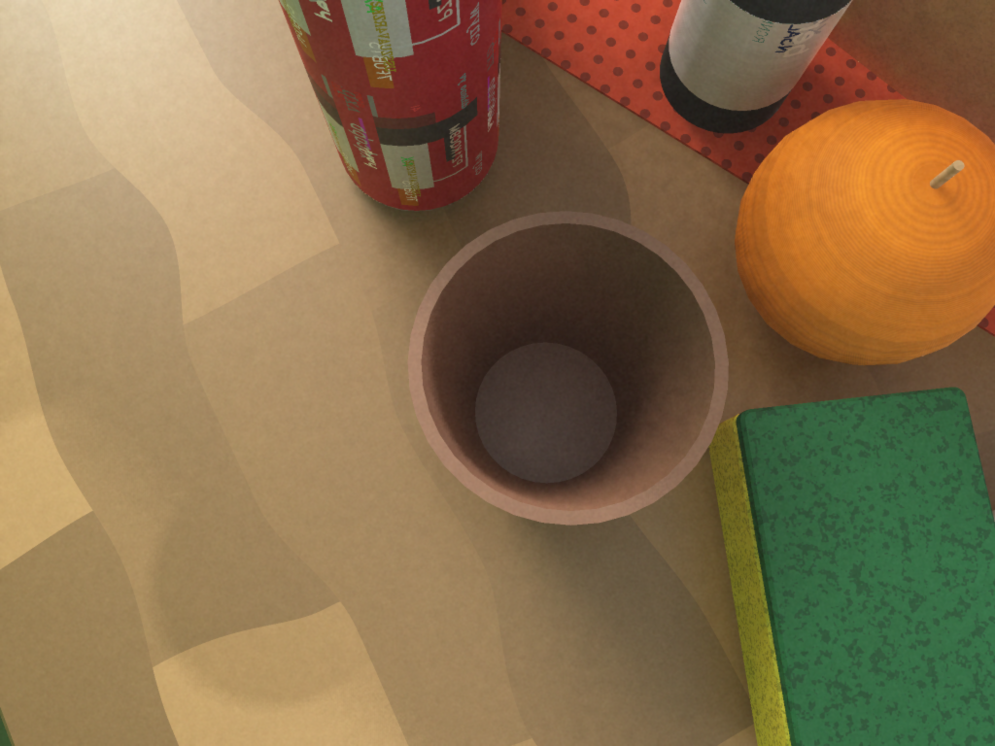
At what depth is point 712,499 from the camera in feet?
0.816

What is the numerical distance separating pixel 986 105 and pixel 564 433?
0.552 ft

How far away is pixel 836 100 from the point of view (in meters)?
0.275

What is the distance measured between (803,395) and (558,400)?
0.256ft

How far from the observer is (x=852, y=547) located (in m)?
0.210

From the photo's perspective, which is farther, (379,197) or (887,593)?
(379,197)

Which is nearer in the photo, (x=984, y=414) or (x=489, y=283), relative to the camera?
(x=489, y=283)

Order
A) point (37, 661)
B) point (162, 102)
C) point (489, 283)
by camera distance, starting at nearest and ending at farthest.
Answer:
point (489, 283)
point (37, 661)
point (162, 102)

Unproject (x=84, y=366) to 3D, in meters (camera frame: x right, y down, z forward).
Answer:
(-0.130, -0.002, 0.255)

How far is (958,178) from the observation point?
0.645 ft

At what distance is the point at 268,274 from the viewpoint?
10.31 inches

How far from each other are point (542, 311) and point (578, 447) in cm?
4.5

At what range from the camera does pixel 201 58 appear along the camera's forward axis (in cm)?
27.7

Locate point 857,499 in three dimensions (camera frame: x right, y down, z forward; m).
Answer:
(0.095, 0.033, 0.213)

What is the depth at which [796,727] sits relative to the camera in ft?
0.661

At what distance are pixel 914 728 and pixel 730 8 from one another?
0.192 meters

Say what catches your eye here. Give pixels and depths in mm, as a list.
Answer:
- cup [567,367]: 253 mm

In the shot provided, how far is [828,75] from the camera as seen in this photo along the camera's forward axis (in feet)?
0.908
